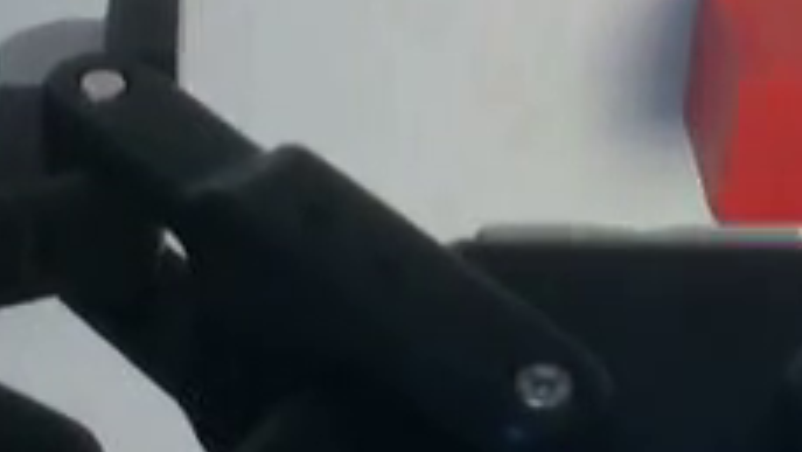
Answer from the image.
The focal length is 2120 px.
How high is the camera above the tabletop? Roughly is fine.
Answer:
448 millimetres.
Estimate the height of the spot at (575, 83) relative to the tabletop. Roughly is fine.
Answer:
0 millimetres.
